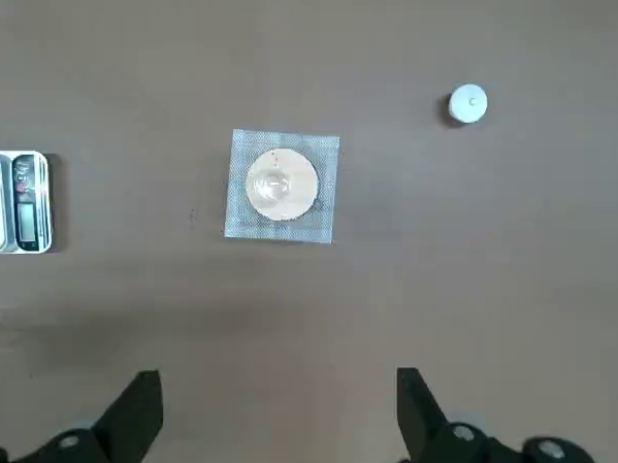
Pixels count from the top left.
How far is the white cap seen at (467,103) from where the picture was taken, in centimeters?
54.8
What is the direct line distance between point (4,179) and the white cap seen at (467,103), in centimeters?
65.9
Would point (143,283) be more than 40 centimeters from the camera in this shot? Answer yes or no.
Yes.
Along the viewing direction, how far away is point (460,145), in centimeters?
59.0
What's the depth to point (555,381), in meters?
0.616
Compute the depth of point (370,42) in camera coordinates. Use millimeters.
578
